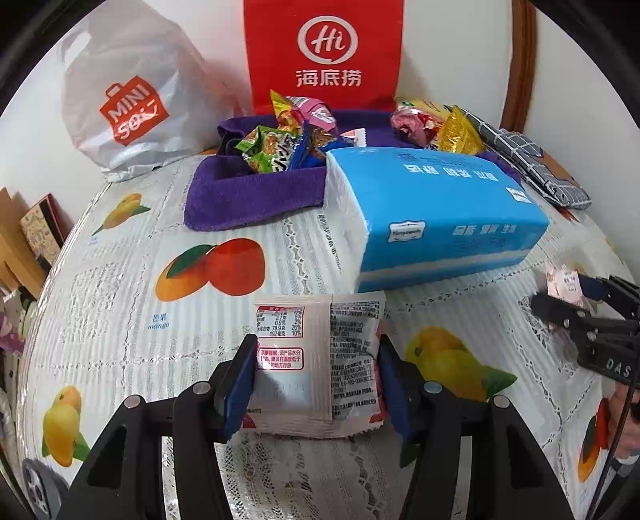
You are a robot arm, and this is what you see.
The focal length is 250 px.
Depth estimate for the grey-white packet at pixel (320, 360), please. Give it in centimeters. 10.0 cm, roughly.
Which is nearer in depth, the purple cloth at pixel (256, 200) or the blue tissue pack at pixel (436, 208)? The blue tissue pack is in front.
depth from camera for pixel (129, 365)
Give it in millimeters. That's 110 mm.
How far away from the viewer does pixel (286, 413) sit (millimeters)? 92 mm or so.
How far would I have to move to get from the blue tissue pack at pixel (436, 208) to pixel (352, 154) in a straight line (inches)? Estimated: 2.5 in.
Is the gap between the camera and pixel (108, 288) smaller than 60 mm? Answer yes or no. no
